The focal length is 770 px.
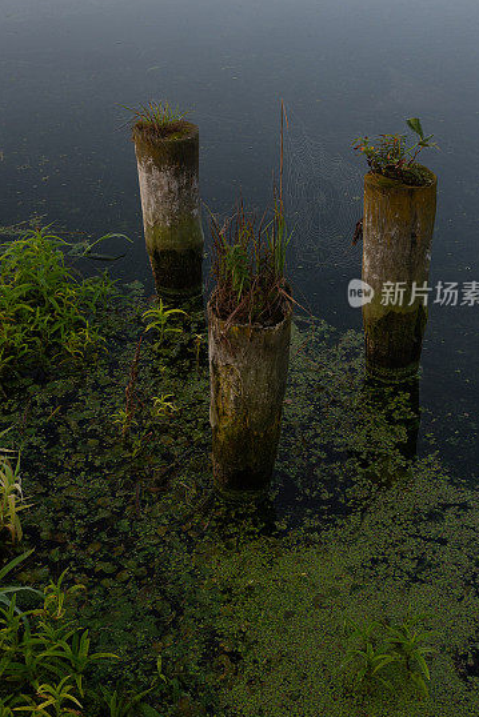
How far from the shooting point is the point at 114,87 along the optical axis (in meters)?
5.47

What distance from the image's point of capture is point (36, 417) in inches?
119

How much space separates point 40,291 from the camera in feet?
11.3

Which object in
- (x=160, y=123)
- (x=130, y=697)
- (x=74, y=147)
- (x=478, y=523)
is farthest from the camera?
(x=74, y=147)

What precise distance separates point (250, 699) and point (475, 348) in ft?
6.01

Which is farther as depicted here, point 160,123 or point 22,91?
point 22,91

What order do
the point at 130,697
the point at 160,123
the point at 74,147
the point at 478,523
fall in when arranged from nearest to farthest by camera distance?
the point at 130,697, the point at 478,523, the point at 160,123, the point at 74,147

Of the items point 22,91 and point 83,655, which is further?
point 22,91

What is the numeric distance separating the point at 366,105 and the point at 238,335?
339cm

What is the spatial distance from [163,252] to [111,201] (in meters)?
1.05

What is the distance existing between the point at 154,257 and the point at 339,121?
210cm

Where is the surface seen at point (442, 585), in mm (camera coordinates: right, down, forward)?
(608, 680, 2430)

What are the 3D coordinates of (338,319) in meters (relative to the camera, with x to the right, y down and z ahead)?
(0.45, -0.18, 3.54)

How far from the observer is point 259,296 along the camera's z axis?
2424 millimetres

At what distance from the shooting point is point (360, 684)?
2.19m

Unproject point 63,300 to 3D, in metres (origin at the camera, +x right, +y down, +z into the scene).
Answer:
(-0.78, -0.26, 3.40)

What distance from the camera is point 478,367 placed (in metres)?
3.27

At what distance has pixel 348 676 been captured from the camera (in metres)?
2.21

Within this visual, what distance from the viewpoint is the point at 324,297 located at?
12.1 feet

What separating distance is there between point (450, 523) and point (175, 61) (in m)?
4.36

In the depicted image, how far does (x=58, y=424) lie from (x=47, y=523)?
48 cm

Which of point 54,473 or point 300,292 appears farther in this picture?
point 300,292

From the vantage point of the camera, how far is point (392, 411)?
10.0 feet
